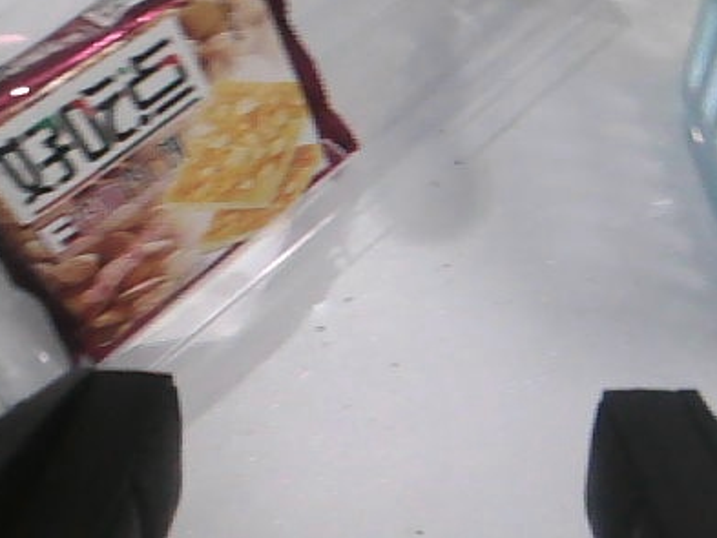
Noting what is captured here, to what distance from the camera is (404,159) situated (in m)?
0.425

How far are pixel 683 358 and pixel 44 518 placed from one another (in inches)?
12.79

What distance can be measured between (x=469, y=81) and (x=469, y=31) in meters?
0.033

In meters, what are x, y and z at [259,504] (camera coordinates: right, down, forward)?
(-0.038, 0.091, 0.354)

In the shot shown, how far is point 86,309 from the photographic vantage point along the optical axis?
34.5 centimetres

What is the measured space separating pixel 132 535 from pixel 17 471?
14 millimetres

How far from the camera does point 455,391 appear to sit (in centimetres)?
36.9

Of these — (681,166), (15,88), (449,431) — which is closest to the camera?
(15,88)

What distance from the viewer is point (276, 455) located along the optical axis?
0.363 meters

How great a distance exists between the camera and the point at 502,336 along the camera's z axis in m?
0.379

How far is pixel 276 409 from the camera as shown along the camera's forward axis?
1.219 ft

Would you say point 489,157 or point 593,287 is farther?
point 489,157

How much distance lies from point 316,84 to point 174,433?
280 mm

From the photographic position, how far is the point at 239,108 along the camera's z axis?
345 millimetres

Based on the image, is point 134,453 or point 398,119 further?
point 398,119

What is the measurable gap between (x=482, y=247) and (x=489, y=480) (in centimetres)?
10.4

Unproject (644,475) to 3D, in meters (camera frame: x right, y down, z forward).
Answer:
(0.030, 0.021, 0.093)

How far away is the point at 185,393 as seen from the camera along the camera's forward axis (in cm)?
37.8

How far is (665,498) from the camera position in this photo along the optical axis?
0.293ft

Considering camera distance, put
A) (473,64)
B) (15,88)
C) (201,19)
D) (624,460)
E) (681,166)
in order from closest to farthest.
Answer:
(624,460), (15,88), (201,19), (681,166), (473,64)

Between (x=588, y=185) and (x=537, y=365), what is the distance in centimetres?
9.4

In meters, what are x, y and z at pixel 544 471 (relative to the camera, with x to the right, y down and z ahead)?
(0.073, 0.079, 0.351)

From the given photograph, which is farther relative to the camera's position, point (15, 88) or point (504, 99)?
point (504, 99)
